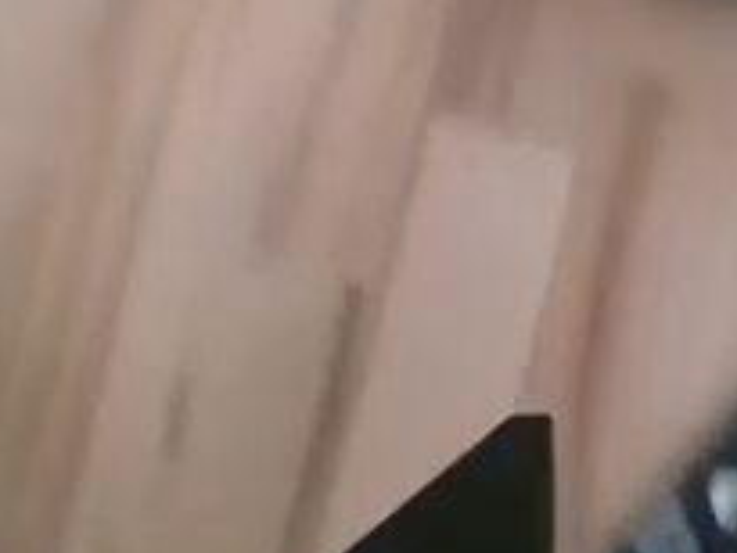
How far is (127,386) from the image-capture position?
0.337m

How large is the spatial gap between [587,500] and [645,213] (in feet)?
0.271

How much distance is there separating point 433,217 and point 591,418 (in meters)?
0.072

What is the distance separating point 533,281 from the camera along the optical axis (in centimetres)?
32.6

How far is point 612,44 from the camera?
327 millimetres

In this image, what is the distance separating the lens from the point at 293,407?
1.087ft

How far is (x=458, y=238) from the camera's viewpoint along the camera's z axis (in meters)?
0.329

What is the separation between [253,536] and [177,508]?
22 mm

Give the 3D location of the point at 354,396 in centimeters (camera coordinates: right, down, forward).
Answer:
(-0.3, 3.3, 33.0)

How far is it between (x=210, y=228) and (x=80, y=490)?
0.080 m

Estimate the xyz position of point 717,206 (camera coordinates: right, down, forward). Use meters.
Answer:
(0.099, -0.020, 0.321)

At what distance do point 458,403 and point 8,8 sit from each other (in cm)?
16.8

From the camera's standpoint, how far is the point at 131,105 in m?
0.342

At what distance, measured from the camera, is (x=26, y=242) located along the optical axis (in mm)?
343

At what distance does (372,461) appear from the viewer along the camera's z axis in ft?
1.075

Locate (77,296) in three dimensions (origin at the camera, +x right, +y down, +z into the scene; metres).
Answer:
(-0.078, 0.005, 0.340)

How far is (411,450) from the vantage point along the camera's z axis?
0.327 metres

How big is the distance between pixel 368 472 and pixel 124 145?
114 millimetres
